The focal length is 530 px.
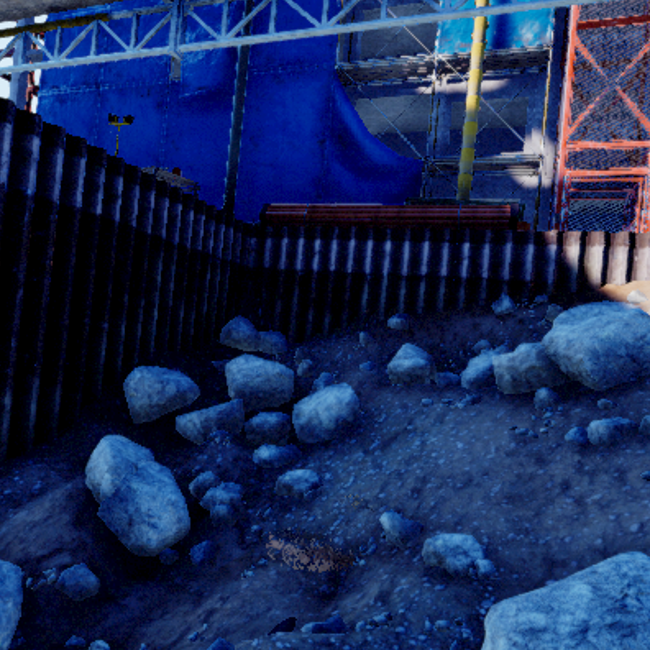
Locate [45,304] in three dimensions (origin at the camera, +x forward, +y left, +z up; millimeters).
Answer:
(8589, 4682, 339)

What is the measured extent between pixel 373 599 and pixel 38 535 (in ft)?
13.5

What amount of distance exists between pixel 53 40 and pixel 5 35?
2579 centimetres

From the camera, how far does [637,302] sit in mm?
11361

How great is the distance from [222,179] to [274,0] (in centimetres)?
1892

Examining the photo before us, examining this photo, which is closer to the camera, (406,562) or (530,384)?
(406,562)

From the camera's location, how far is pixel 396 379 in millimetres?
11082

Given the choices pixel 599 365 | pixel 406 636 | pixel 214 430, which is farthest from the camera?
pixel 214 430

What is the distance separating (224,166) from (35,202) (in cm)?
1519

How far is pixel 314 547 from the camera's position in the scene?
252 inches

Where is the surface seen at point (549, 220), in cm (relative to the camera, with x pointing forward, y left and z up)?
(1997, -833, 389)

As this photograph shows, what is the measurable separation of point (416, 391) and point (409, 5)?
64.4ft

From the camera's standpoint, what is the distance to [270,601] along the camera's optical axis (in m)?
5.77

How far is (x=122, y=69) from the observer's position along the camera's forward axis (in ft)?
81.5

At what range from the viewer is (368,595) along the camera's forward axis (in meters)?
5.34

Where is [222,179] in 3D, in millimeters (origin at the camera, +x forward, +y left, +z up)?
(22780, 4516, 6335)

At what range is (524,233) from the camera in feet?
43.1

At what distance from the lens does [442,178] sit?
21721 mm

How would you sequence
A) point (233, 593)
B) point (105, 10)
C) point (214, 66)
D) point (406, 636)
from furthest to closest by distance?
point (105, 10), point (214, 66), point (233, 593), point (406, 636)

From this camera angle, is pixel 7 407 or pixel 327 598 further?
pixel 7 407

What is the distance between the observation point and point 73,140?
29.6 feet

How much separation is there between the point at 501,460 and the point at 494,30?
59.5ft

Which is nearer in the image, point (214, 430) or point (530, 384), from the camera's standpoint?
point (530, 384)
